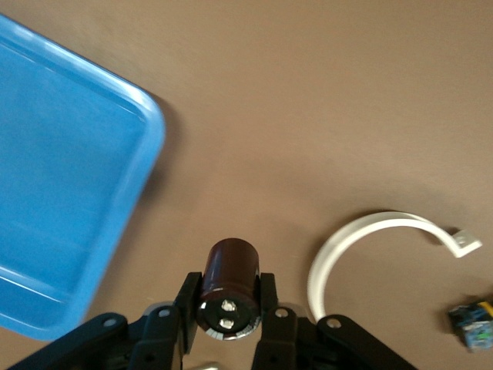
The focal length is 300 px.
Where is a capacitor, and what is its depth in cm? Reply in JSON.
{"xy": [228, 311], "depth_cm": 13.6}
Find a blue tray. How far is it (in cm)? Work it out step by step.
Pixel: (82, 131)
Edge pixels: (82, 58), (82, 318)
Apparent span = 318 - 58 = 260 px
Physical span ~ 24.0 cm
Distance = focal length * physical span / apparent span = 300 * 24.0 / 260 = 27.7 cm
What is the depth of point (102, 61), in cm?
26.6
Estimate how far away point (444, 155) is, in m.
0.289
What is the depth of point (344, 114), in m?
0.280
